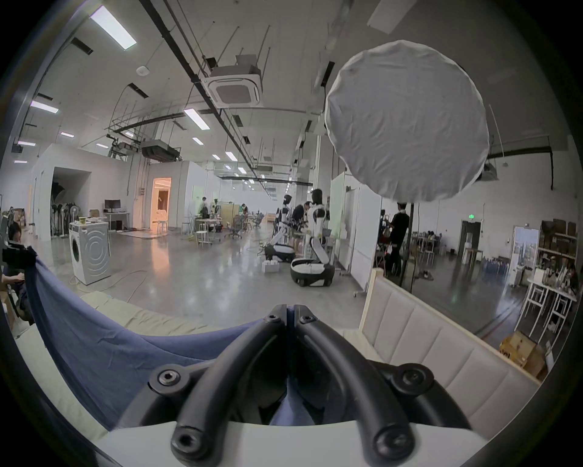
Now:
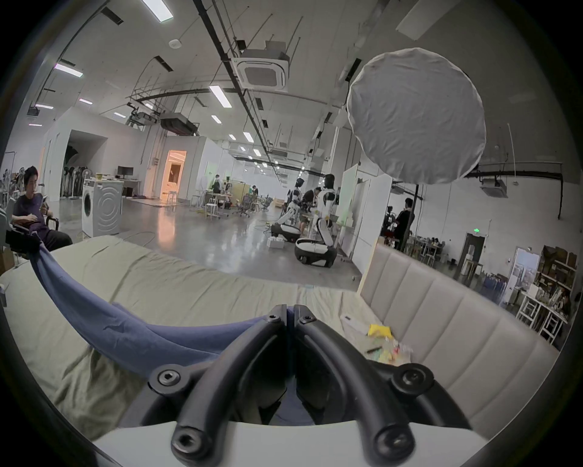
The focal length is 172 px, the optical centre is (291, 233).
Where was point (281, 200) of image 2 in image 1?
[272, 214]
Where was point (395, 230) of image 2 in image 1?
[391, 235]
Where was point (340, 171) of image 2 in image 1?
[327, 180]
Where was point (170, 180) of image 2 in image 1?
[159, 207]
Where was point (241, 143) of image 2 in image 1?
[225, 162]
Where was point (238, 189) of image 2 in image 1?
[227, 210]
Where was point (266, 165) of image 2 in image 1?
[253, 181]
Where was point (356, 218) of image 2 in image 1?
[350, 229]
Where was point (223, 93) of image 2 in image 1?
[198, 115]
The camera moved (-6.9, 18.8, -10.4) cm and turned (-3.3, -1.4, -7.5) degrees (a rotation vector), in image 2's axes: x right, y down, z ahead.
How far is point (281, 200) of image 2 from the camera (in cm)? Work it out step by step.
Same point in image 1: (272, 214)
Lens distortion: small
With the camera's turn undone = (272, 214) rotated by (3.3, 1.4, 7.5) degrees = (279, 202)
Shift in x = 279 − 281 = -2 px, too small to triangulate
Estimated depth ≈ 667.7 cm
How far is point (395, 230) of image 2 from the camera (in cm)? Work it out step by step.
Same point in image 1: (391, 235)
Lens distortion: too large to triangulate
Estimated depth ≈ 339.8 cm
